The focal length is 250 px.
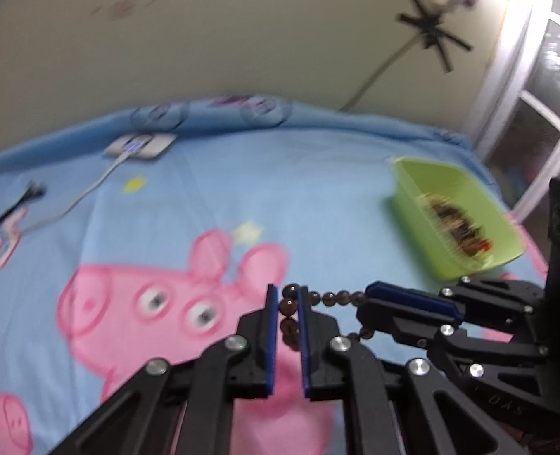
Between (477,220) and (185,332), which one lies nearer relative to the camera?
(185,332)

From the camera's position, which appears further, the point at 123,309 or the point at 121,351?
the point at 123,309

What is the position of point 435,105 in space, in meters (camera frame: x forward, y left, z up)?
(0.448, -0.348, 0.278)

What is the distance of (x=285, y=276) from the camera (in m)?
0.217

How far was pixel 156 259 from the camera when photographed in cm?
20.8

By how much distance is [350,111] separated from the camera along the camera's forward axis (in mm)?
423

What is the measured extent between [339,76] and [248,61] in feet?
0.504

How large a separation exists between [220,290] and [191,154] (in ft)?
0.656

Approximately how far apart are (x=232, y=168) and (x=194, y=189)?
5.7 cm

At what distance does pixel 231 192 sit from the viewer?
276mm

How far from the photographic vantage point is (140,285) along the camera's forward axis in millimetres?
189

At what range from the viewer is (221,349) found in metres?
0.074

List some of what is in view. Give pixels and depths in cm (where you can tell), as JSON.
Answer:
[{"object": "dark brown bead bracelet", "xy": [326, 298]}, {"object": "green tray", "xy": [485, 205], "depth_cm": 28.9}, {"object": "black hair clip", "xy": [30, 193]}, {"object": "blue Peppa Pig bedsheet", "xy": [208, 205], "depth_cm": 25.9}]

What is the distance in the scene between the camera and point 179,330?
0.563 feet

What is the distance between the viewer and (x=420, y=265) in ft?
0.810

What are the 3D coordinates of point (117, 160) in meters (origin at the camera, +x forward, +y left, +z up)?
(0.281, 0.215, 0.090)

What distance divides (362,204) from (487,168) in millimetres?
543

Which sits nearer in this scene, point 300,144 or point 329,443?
point 329,443
